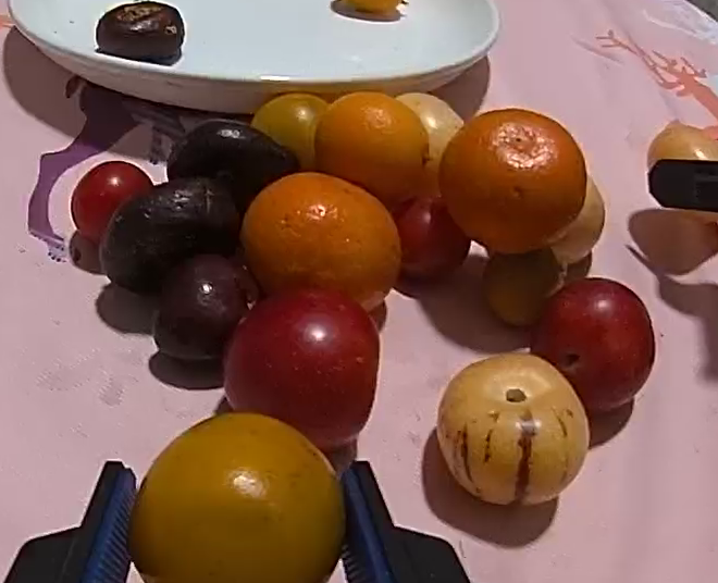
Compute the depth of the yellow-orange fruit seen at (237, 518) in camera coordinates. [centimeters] I'd say 9.5 centimeters.
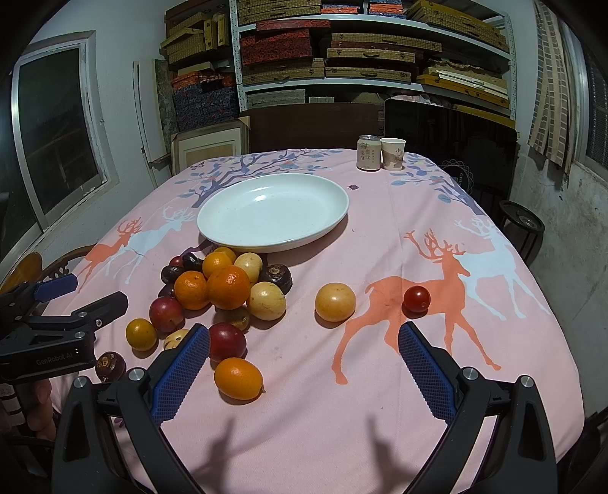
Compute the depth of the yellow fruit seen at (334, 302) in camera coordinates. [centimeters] I'd say 22.6 centimeters.
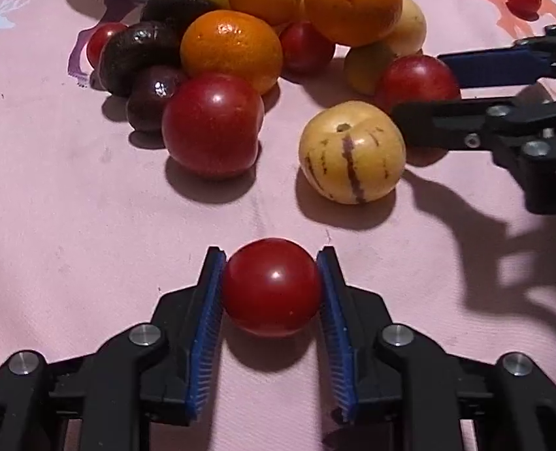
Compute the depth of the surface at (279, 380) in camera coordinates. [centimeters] I'd say 11.7 centimeters.
